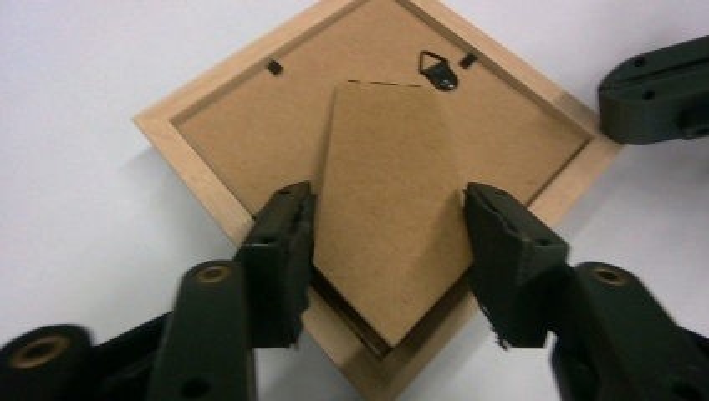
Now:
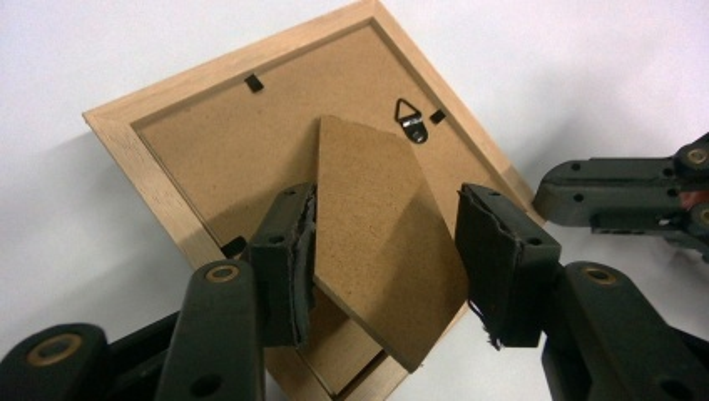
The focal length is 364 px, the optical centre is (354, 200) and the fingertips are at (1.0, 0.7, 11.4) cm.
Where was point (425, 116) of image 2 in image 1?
[453, 62]
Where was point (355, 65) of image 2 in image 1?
[371, 31]
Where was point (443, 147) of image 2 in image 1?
[479, 89]
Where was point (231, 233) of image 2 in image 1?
[261, 200]
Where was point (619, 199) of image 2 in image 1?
[704, 81]
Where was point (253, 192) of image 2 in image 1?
[280, 162]
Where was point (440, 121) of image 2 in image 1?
[471, 64]
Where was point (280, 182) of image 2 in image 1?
[305, 149]
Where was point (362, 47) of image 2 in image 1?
[376, 13]
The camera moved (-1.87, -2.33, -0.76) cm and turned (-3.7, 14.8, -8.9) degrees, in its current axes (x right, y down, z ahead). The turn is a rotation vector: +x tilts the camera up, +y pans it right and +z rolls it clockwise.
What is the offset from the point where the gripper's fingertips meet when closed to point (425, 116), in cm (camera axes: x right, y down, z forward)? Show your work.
In image 1: (453, 62)
Lens distortion: small
With the camera's turn undone = (453, 62) rotated by (3.7, -14.8, 8.9) degrees = (380, 51)
Disparity in y = 51 - 116 = -65 px
Pixels from centre = 51 - 200 = -149 px
Depth = (focal length · move down - pixels from centre · move ahead) / disparity = (364 · (-2.33) - (-149) · (-0.76)) / (-65) = (-848.12 - 113.24) / (-65) = -961.36 / (-65) = 14.8 cm
Right of the camera = (x - centre x) · depth / focal length = (425 - 354) · 14.8 / 364 = 2.9 cm
Down from the camera = (y - centre y) · depth / focal length = (116 - 200) · 14.8 / 364 = -3.4 cm
Offset = (right, down, depth) - fingertips = (2.9, -3.4, 14.8) - (1.0, 0.7, 11.4) = (1.9, -4.1, 3.4) cm
Is that point where the fingertips would close? no
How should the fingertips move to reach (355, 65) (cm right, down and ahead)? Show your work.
In image 1: (371, 31)
Lens distortion: small
With the camera's turn undone = (371, 31) rotated by (3.7, -14.8, 8.9) degrees = (305, -3)
Disparity in y = -3 - 65 = -68 px
Pixels from centre = -3 - 200 = -203 px
Depth = (focal length · move down - pixels from centre · move ahead) / disparity = (364 · (-2.33) - (-203) · (-0.76)) / (-68) = (-848.12 - 154.28) / (-68) = -1002.4 / (-68) = 14.7 cm
Right of the camera = (x - centre x) · depth / focal length = (355 - 354) · 14.7 / 364 = 0.0 cm
Down from the camera = (y - centre y) · depth / focal length = (65 - 200) · 14.7 / 364 = -5.5 cm
Offset = (right, down, depth) - fingertips = (0.0, -5.5, 14.7) - (1.0, 0.7, 11.4) = (-1.0, -6.2, 3.3) cm
Is that point where the fingertips would close? no
